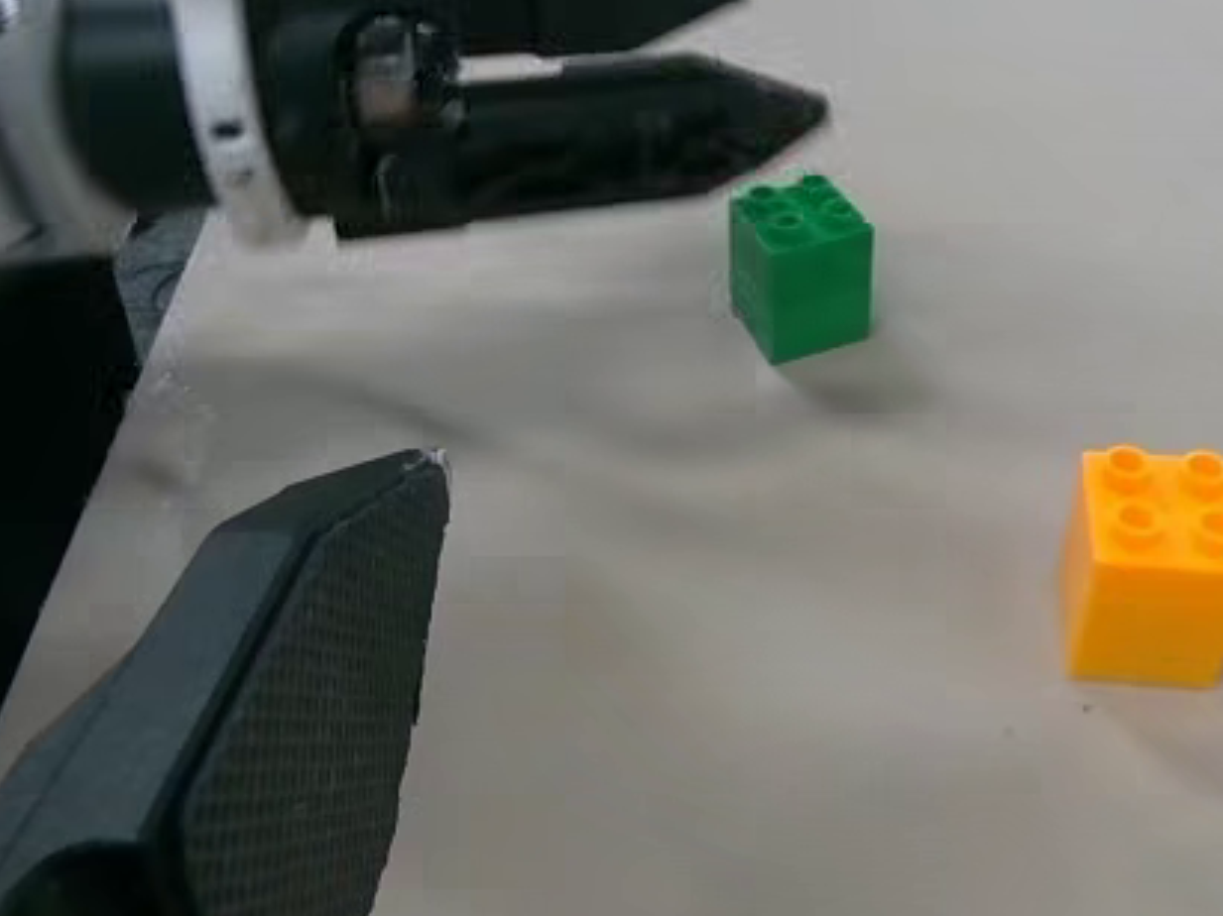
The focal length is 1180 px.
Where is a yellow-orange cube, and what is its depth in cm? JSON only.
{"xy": [1161, 557], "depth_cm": 21.3}
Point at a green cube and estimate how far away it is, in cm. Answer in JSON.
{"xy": [798, 239], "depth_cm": 29.4}
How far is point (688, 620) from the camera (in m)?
0.247
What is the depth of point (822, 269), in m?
0.299
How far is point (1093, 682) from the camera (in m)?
0.235
